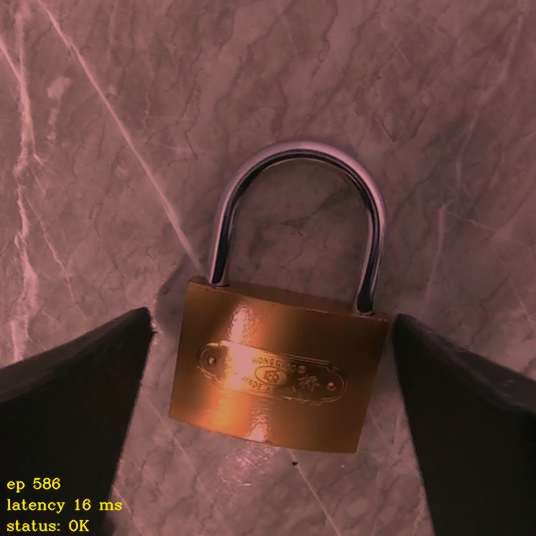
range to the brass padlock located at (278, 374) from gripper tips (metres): 0.02
